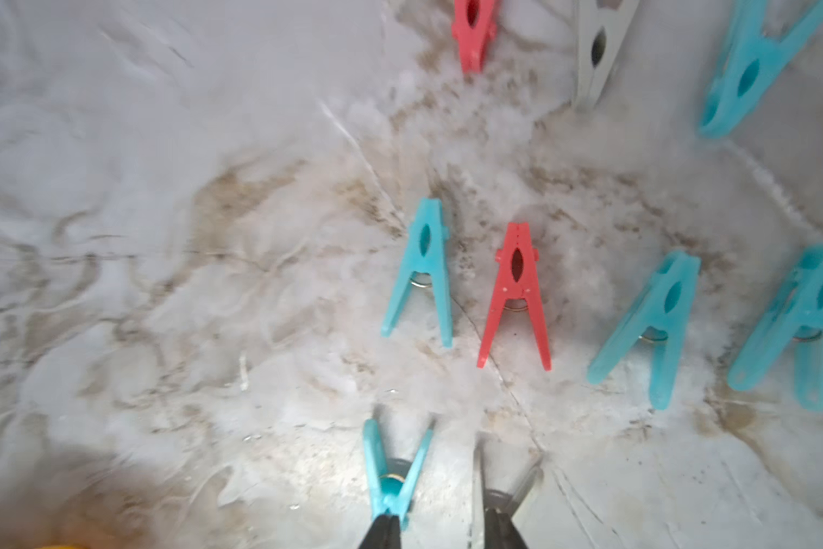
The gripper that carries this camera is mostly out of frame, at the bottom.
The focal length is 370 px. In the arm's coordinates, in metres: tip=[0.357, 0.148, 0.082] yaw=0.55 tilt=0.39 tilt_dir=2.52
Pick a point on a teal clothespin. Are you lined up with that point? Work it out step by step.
Teal clothespin: at (655, 320)
Where the gripper would land: (470, 429)
Offset right in the picture: about 0.068 m
Offset up in the picture: about 0.048 m
Picture right, in the arm's axes = (cos(yaw), sin(yaw)) = (cos(0.55), sin(0.55)) = (0.853, 0.523)
Picture up, in the arm's axes = (-sin(yaw), cos(yaw)) = (-0.523, 0.853)
Move = offset right * picture right + offset up * picture up = 0.068 * (0.853, 0.523) + 0.048 * (-0.523, 0.853) = (0.033, 0.077) m
Goal = tip + move = (0.357, 0.148) + (0.033, 0.077) = (0.390, 0.225) m
Distance to move = sqrt(0.033^2 + 0.077^2) = 0.084 m
Lined up (within 0.02 m)? 0.084 >= 0.02, so no
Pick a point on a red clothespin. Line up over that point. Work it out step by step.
Red clothespin: at (474, 28)
Where the gripper would land: (470, 429)
Offset right in the picture: about 0.001 m
Offset up in the picture: about 0.145 m
Picture right, in the arm's axes = (cos(yaw), sin(yaw)) = (cos(0.55), sin(0.55)) = (0.853, 0.523)
Picture up, in the arm's axes = (-sin(yaw), cos(yaw)) = (-0.523, 0.853)
Move = offset right * picture right + offset up * picture up = 0.001 * (0.853, 0.523) + 0.145 * (-0.523, 0.853) = (-0.075, 0.124) m
Goal = tip + move = (0.357, 0.148) + (-0.075, 0.124) = (0.282, 0.272) m
Distance to move = sqrt((-0.075)^2 + 0.124^2) = 0.145 m
Lined up already (within 0.02 m)? 0.145 >= 0.02, so no
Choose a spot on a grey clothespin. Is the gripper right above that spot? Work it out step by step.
Grey clothespin: at (594, 32)
Where the gripper would land: (470, 429)
Offset right in the picture: about 0.042 m
Offset up in the picture: about 0.141 m
Picture right, in the arm's axes = (cos(yaw), sin(yaw)) = (cos(0.55), sin(0.55)) = (0.853, 0.523)
Picture up, in the arm's axes = (-sin(yaw), cos(yaw)) = (-0.523, 0.853)
Move = offset right * picture right + offset up * picture up = 0.042 * (0.853, 0.523) + 0.141 * (-0.523, 0.853) = (-0.038, 0.142) m
Goal = tip + move = (0.357, 0.148) + (-0.038, 0.142) = (0.319, 0.290) m
Distance to move = sqrt((-0.038)^2 + 0.142^2) = 0.147 m
Lined up (within 0.02 m)? 0.147 >= 0.02, so no
